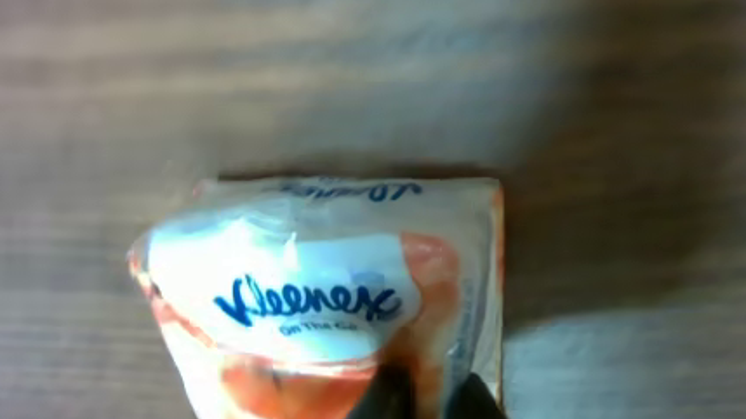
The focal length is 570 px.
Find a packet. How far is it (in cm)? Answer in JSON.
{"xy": [319, 279], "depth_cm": 7.9}
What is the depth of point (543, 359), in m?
0.102
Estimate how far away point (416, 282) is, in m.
0.080
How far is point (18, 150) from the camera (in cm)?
10.6
